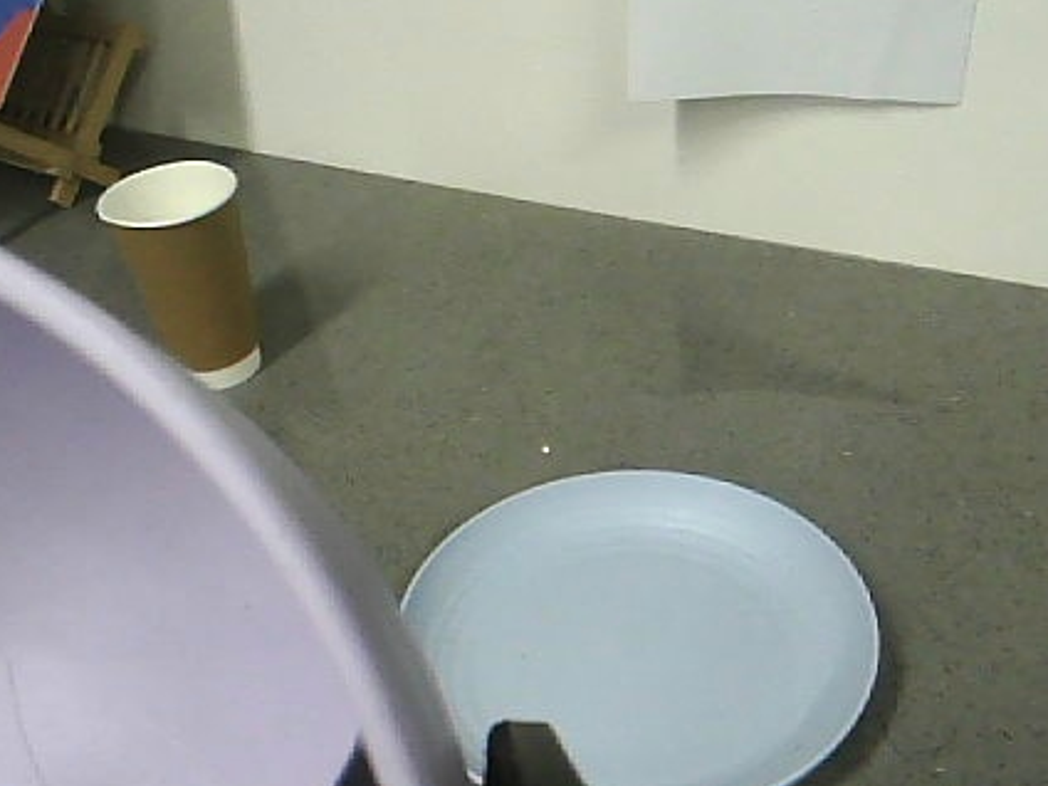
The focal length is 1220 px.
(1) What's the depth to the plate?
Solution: 0.600m
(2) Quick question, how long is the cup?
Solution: 0.147m
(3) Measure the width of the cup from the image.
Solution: 0.072m
